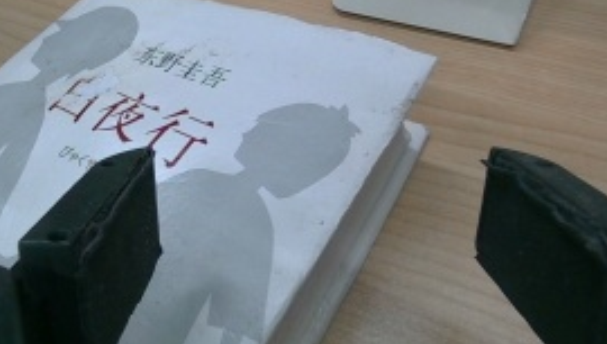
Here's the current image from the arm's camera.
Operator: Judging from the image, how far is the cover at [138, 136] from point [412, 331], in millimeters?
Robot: 96 millimeters
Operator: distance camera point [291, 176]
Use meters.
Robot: 0.123 meters, roughly.
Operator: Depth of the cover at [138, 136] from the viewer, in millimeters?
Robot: Estimated at 139 millimeters.
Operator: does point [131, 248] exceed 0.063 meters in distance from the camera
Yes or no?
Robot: Yes.
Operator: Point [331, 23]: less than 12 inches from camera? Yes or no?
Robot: Yes.
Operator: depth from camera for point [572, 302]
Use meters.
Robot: Close to 0.075 meters.
